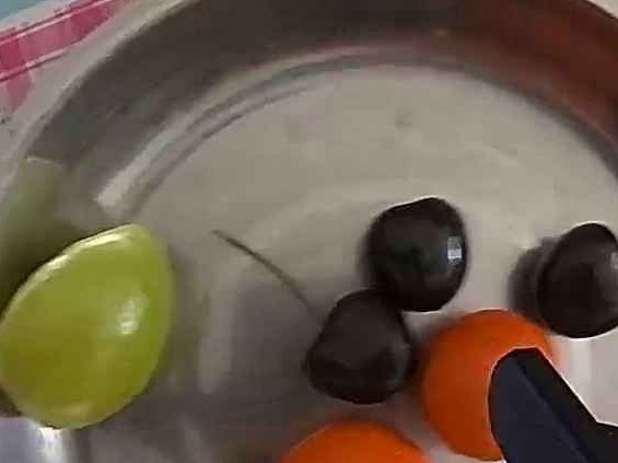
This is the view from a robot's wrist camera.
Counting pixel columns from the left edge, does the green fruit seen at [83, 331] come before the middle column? yes
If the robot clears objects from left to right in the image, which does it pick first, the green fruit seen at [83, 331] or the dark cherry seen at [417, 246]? the green fruit
